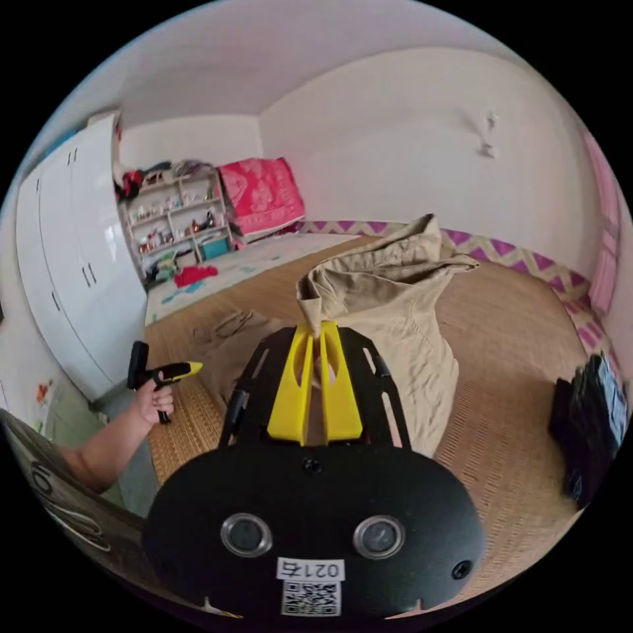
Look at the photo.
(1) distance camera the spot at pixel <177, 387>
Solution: 466 millimeters.
